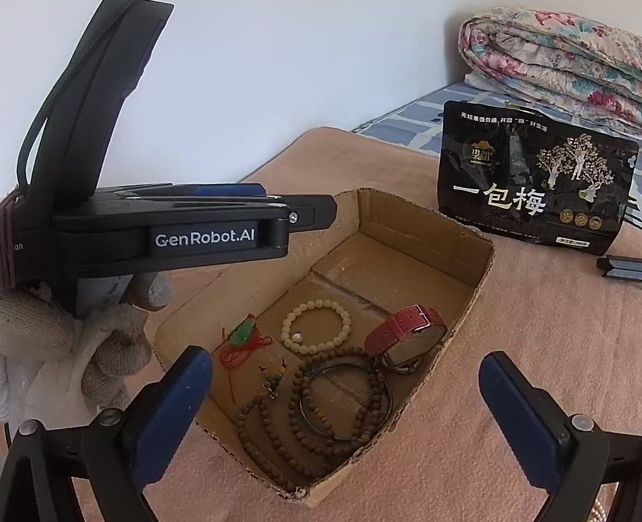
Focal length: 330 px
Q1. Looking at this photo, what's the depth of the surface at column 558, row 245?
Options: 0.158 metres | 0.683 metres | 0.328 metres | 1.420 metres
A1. 0.328 metres

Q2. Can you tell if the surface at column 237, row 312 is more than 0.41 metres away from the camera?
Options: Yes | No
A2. No

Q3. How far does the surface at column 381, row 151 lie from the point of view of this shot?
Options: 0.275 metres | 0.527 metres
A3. 0.527 metres

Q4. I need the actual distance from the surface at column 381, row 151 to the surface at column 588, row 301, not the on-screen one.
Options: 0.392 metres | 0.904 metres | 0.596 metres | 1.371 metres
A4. 0.392 metres

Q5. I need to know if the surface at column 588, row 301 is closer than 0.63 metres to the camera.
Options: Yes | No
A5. Yes

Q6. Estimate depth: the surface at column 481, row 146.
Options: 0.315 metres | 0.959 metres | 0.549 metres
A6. 0.315 metres

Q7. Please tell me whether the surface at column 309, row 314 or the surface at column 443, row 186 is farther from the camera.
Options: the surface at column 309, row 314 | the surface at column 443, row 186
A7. the surface at column 443, row 186

